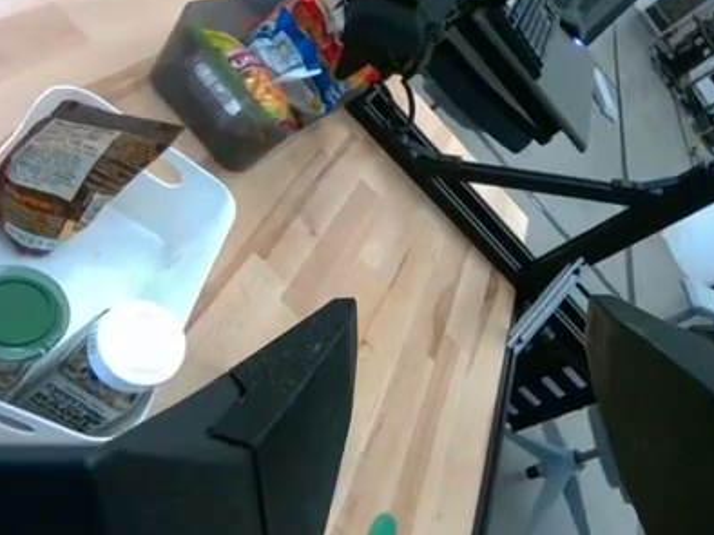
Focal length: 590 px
**Question:** Which side of the photo is the brown pouch on, right or left?
**Answer:** left

**Question:** If you stood behind the camera looking the way it points, which hand would be on the side of the brown pouch: left or right?
**Answer:** left

**Question:** To keep the green-lidded jar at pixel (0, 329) in the shot while discarding one half, left or right, which half goes?
**Answer:** right

**Question:** To slide the green-lidded jar away from the centre of the photo, which side of it should I push, left or right?
**Answer:** right

